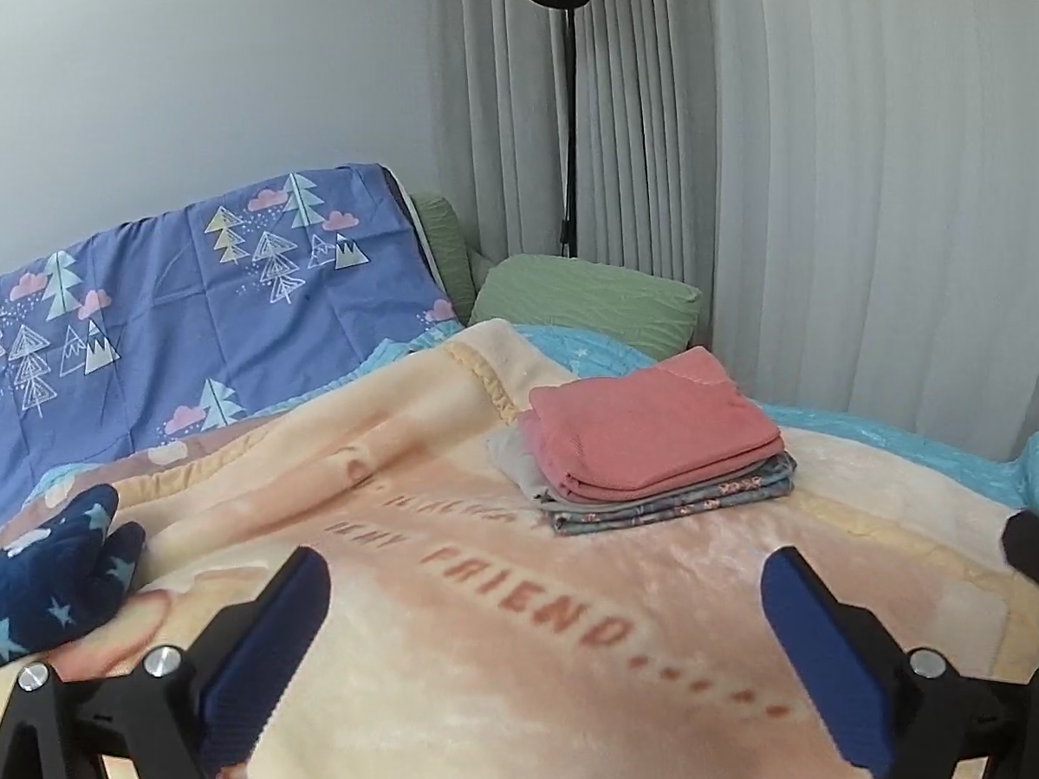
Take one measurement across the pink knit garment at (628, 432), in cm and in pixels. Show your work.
Physical size ≈ 19.2 cm
Edges: (534, 456), (751, 402)
Size in the image = √((751 − 534)² + (456 − 402)²) = 224 px
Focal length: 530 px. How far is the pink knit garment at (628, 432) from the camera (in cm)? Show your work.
Distance from the camera = focal length × physical size / size in the image = 530 × 19.2 / 224 = 45.4 cm
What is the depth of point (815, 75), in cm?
70.7
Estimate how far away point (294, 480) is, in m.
0.55
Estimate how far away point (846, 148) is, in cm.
72.0
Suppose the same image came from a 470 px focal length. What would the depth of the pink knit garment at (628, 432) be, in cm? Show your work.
Distance from the camera = focal length × physical size / size in the image = 470 × 19.2 / 224 = 40.3 cm
